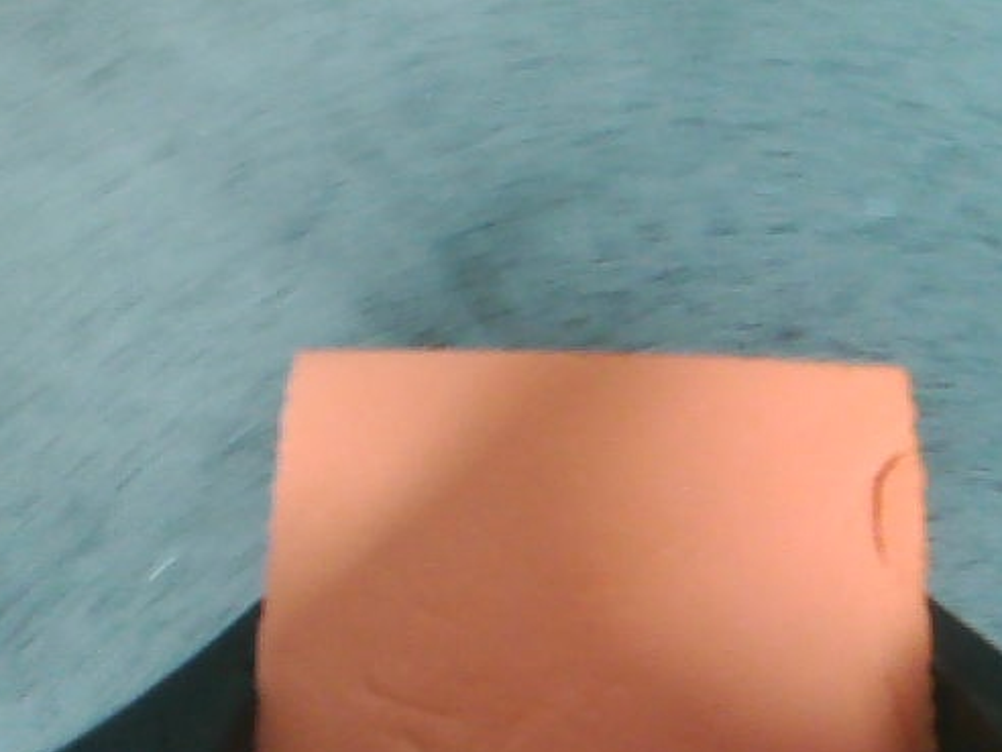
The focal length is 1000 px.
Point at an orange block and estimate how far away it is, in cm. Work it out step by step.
Pixel: (593, 663)
Edge pixels: (259, 648), (929, 648)
Size in pixels = 929 - 259 = 670 px
True size ~ 6.0 cm
Distance = focal length * true size / size in pixels = 1000 * 6.0 / 670 = 9.0 cm
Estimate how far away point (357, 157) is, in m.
0.228
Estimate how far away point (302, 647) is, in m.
0.089
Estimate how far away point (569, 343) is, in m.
0.223
